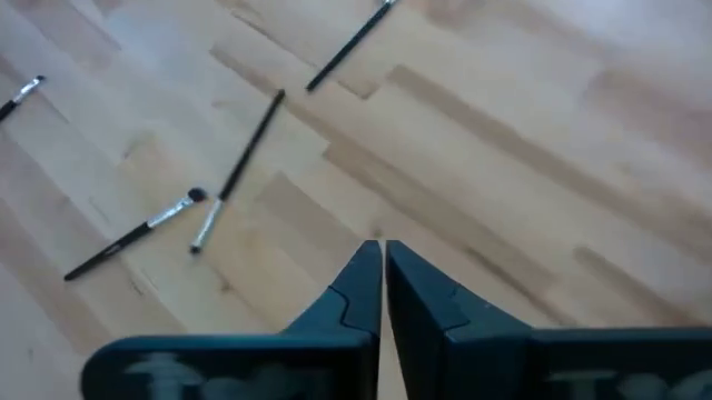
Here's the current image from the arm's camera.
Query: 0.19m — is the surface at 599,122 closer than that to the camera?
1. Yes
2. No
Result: 2
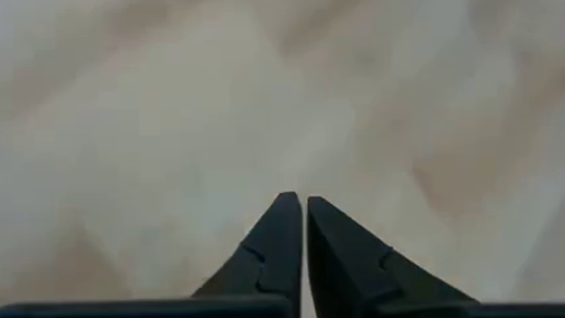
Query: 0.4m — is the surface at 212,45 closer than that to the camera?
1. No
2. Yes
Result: 2
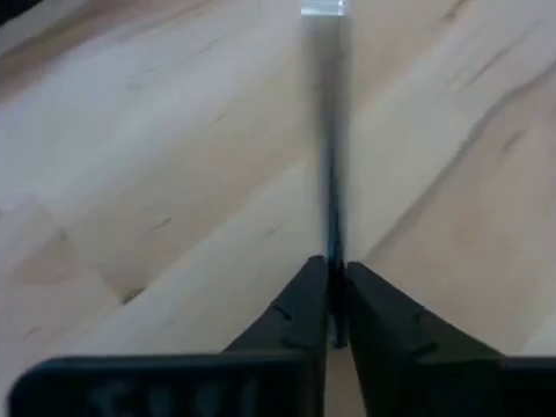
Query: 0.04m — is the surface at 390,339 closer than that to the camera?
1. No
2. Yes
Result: 1
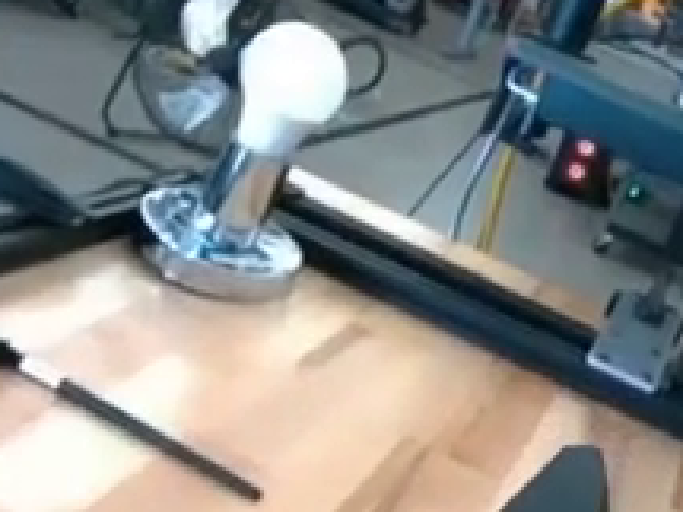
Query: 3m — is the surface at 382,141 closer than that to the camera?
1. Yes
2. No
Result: 2
